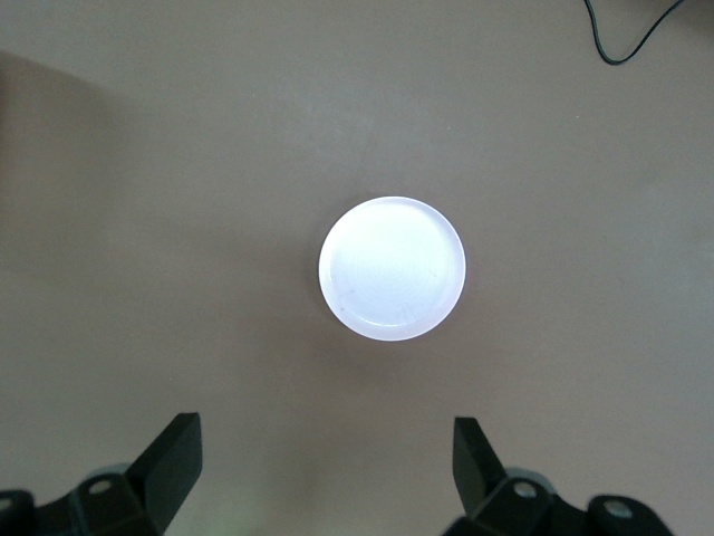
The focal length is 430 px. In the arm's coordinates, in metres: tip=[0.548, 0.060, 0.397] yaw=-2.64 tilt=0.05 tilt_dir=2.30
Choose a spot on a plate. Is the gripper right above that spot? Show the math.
Plate: pixel (393, 259)
Going straight down, the gripper lands at: (344, 265)
Error right in the image ≈ 0.063 m
Error up in the image ≈ 0.007 m
Image right, in the arm's axes = (cos(yaw), sin(yaw)) = (cos(-2.64), sin(-2.64)) = (-0.877, -0.481)
Image up, in the arm's axes = (-sin(yaw), cos(yaw)) = (0.481, -0.877)
Move = error right × image right + error up × image up = 0.063 × (-0.877, -0.481) + 0.007 × (0.481, -0.877) = (-0.052, -0.036) m
Target = tip + move = (0.548, 0.060) + (-0.052, -0.036) = (0.496, 0.024) m
Distance to move = √((-0.052)² + (-0.036)²) = 0.063 m
Lined up (within 0.02 m)? 0.063 ≥ 0.02, so no
